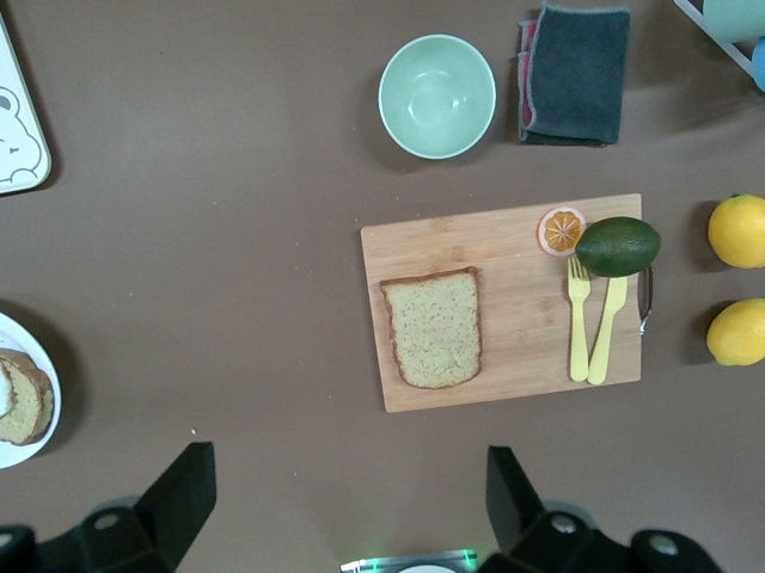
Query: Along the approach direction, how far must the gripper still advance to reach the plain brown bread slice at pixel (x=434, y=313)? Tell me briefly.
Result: That'd be 38.7 cm.
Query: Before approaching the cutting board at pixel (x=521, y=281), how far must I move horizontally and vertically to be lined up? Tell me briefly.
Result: Needs 17.8 cm right and 2.3 cm up to point at the cutting board at pixel (x=521, y=281).
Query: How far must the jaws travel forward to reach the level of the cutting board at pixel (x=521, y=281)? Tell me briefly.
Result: 39.5 cm along the approach axis.
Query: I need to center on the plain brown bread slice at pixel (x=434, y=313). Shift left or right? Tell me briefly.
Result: Right, judging by the image.
